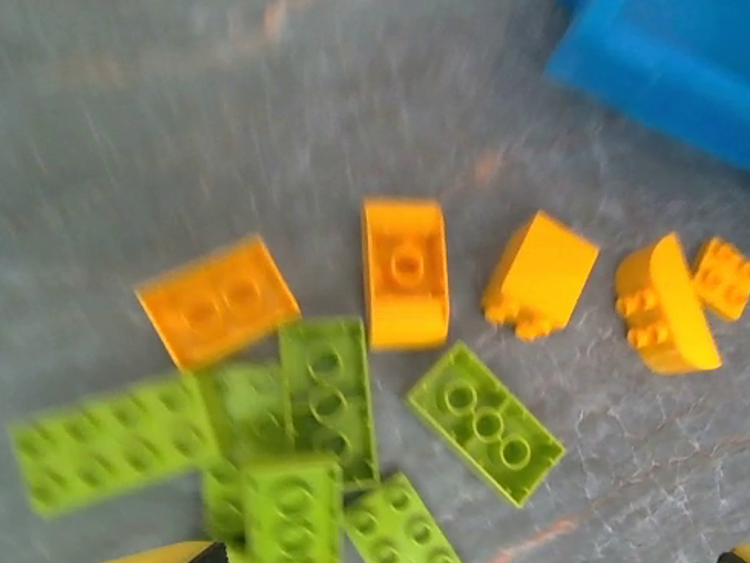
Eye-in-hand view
If the bigger green brick near column 98, row 448 were pushed sideways toward the image's middle, would it go left or right?

Right.

To pass between the bigger green brick near column 98, row 448 and the lime green brick near column 293, row 493 without going around either, which side of the lime green brick near column 293, row 493 should the fingers skim past, right or left?

Left.

